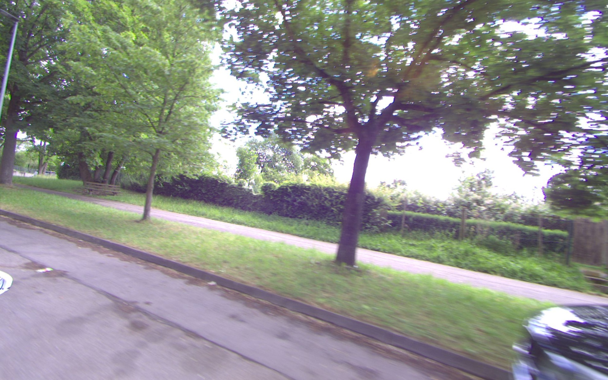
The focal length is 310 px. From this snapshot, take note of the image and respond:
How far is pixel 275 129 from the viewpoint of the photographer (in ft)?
25.1

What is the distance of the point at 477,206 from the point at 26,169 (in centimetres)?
9695

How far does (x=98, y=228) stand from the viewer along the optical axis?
7580mm

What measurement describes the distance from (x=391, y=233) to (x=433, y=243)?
1.90 metres

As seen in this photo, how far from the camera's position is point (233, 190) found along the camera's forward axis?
756 inches

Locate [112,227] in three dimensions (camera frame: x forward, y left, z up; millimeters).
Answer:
(7981, 4929, -703)

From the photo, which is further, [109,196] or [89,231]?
[109,196]

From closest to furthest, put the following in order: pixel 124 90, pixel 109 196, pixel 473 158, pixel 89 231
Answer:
1. pixel 89 231
2. pixel 473 158
3. pixel 124 90
4. pixel 109 196

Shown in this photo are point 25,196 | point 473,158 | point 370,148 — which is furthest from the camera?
point 25,196

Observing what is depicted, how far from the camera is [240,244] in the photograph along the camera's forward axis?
782cm

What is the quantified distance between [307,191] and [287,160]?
2299cm

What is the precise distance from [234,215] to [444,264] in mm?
10476

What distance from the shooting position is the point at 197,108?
1010 cm

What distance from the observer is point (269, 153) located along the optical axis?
3658cm

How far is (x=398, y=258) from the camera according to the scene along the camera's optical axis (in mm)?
11115

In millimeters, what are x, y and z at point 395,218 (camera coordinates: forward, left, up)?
(14026, -4043, -852)

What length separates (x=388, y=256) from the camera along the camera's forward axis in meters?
11.5

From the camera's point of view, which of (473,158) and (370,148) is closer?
(370,148)

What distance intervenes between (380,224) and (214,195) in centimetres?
1124

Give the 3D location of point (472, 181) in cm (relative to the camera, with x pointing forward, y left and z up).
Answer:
(1456, -780, 77)

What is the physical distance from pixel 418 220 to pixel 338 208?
146 inches

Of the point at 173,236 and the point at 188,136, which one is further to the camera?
the point at 188,136

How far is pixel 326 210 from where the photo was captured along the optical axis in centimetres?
1559
